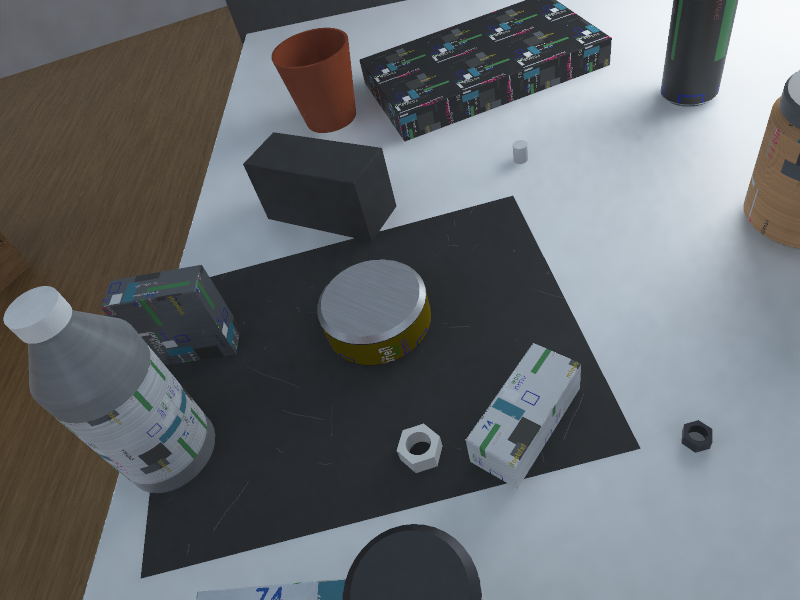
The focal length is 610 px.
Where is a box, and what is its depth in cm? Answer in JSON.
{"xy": [322, 184], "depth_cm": 52.7}
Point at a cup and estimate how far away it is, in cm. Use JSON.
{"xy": [319, 81], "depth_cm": 63.6}
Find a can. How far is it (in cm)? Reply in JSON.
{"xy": [375, 312], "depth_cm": 45.3}
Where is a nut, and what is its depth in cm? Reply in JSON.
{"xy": [417, 437], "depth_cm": 41.1}
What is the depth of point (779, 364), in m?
0.404
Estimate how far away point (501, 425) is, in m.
0.378
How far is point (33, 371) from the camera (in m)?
0.343
